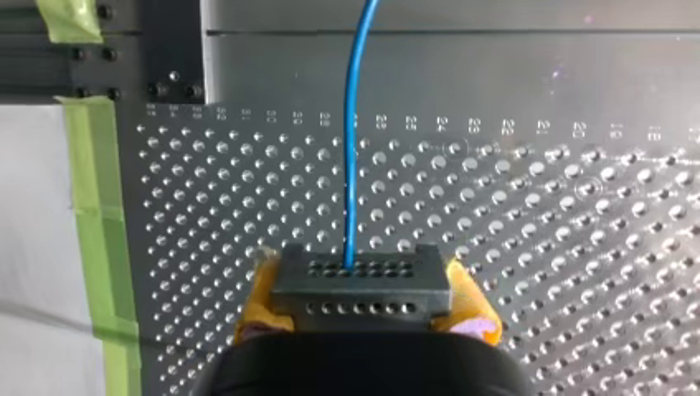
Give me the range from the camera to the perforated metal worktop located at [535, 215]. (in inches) About 12.4 inches from the camera.
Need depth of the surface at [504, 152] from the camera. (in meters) It's 0.311 meters away.
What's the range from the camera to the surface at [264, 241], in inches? It's 15.0 inches away.
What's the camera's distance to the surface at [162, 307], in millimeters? Estimated at 426 millimeters.
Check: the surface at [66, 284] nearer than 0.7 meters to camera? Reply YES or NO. YES
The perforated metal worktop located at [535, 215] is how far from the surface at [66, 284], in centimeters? Estimated: 40.4 centimeters.
